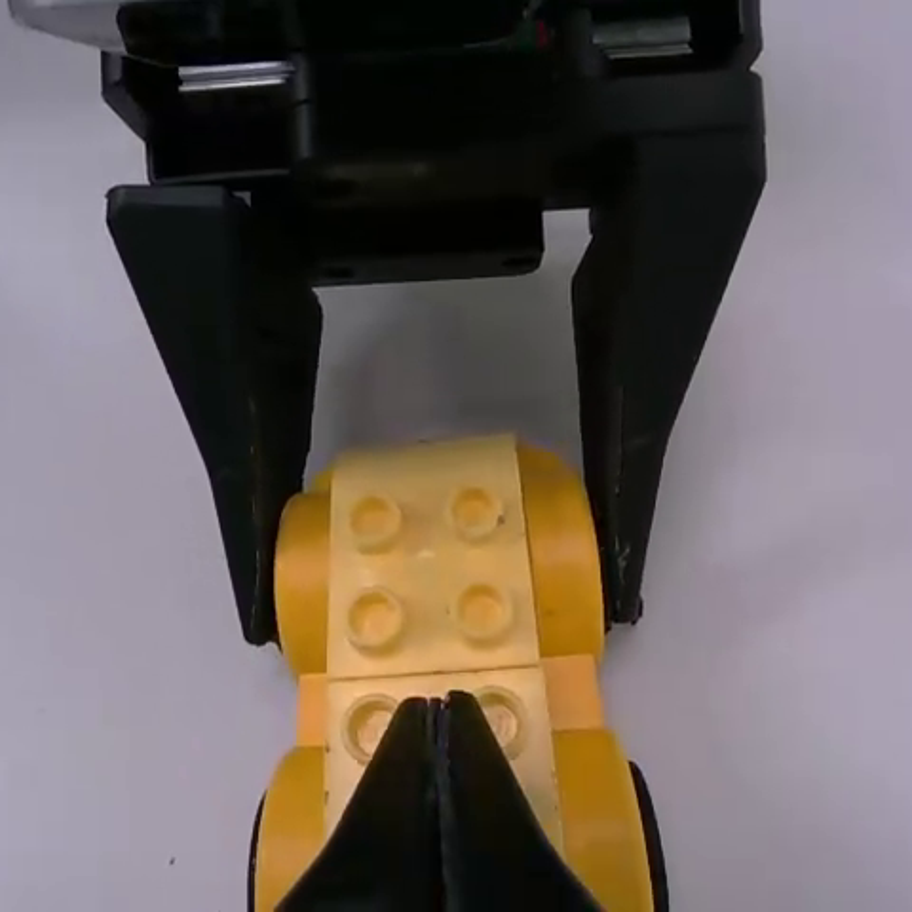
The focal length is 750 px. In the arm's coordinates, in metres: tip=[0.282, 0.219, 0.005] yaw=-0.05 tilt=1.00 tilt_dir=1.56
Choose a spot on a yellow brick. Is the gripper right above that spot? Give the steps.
Yellow brick: at (436, 610)
Going straight down, the gripper lands at: (462, 790)
Offset right in the image ≈ -0.002 m
Offset up in the image ≈ 0.022 m
Image right, in the arm's axes = (cos(yaw), sin(yaw)) = (cos(-0.05), sin(-0.05)) = (0.999, -0.050)
Image up, in the arm's axes = (-sin(yaw), cos(yaw)) = (0.050, 0.999)
Move = offset right × image right + offset up × image up = -0.002 × (0.999, -0.050) + 0.022 × (0.050, 0.999) = (-0.001, 0.022) m
Goal = tip + move = (0.282, 0.219) + (-0.001, 0.022) = (0.281, 0.241) m
Length of the move = √((-0.001)² + 0.022²) = 0.022 m
Lined up (within 0.02 m)? 0.022 ≥ 0.02, so no
